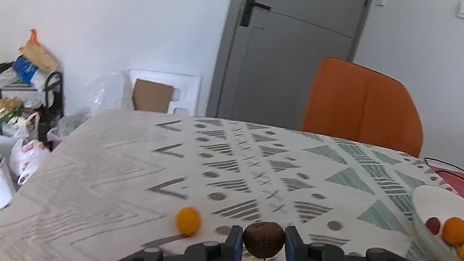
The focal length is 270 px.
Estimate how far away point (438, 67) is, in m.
1.02
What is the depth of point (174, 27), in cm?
136.6
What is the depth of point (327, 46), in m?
1.62
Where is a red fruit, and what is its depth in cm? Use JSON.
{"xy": [435, 223], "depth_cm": 30.9}
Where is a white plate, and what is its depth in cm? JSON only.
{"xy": [431, 202], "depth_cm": 36.2}
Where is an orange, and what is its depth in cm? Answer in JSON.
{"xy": [188, 220], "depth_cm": 22.2}
